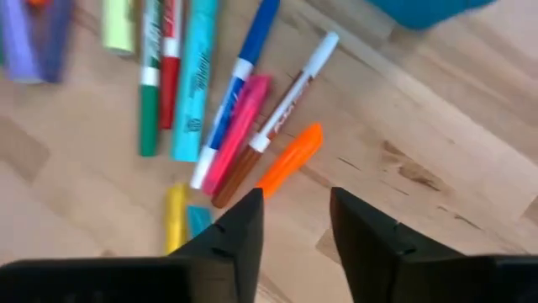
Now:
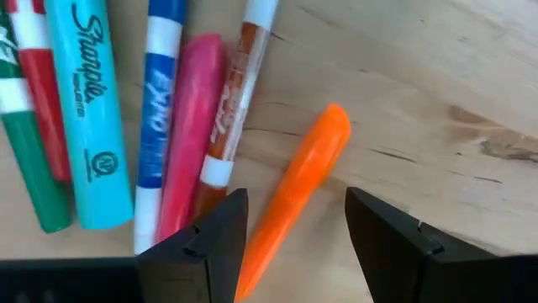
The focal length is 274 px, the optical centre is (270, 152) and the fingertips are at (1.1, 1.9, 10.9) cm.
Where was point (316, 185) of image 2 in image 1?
[296, 168]
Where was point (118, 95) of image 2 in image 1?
[209, 92]
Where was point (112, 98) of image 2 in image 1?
[207, 92]
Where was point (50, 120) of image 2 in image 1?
[166, 95]
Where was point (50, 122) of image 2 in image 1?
[166, 95]
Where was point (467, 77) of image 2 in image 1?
[396, 127]
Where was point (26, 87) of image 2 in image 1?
[159, 74]
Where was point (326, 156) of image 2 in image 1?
[305, 152]
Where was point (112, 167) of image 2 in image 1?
[197, 128]
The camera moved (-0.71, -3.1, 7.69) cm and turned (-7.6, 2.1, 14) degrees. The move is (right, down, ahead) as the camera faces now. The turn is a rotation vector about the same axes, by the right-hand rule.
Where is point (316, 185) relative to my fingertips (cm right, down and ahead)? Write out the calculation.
Match in image 1: (296, 168)
Lens distortion: small
Without the rotation = (296, 168) rotated by (7.6, -2.1, -14) degrees = (285, 126)
Disparity in y = 126 - 185 = -59 px
Pixels from centre = 126 - 152 = -26 px
Depth = (focal length * move down - pixels from centre * move ahead) / disparity = (274 * (-3.1) - (-26) * 7.69) / (-59) = (-849.4 - (-199.94)) / (-59) = -649.46 / (-59) = 11.0 cm
Right of the camera = (x - centre x) * depth / focal length = (316 - 270) * 11.0 / 274 = 1.8 cm
Down from the camera = (y - centre y) * depth / focal length = (185 - 152) * 11.0 / 274 = 1.3 cm
Offset = (right, down, depth) - fingertips = (1.8, 1.3, 11.0) - (1.1, 1.9, 10.9) = (0.7, -0.6, 0.1) cm
Between the fingers? yes
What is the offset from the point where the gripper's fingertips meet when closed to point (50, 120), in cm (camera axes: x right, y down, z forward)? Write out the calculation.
Match in image 1: (166, 95)
Lens distortion: small
Without the rotation = (166, 95) rotated by (7.6, -2.1, -14) degrees = (135, 85)
Disparity in x = 135 - 50 = 85 px
Pixels from centre = 135 - 270 = -135 px
Depth = (focal length * move right - pixels from centre * move ahead) / disparity = (274 * (-0.71) - (-135) * 7.69) / 85 = (-194.54 - (-1038.15)) / 85 = 843.61 / 85 = 9.9 cm
Right of the camera = (x - centre x) * depth / focal length = (50 - 270) * 9.9 / 274 = -7.9 cm
Down from the camera = (y - centre y) * depth / focal length = (120 - 152) * 9.9 / 274 = -1.2 cm
Offset = (right, down, depth) - fingertips = (-7.9, -1.2, 9.9) - (1.1, 1.9, 10.9) = (-9.0, -3.1, -1.0) cm
Between the fingers? no
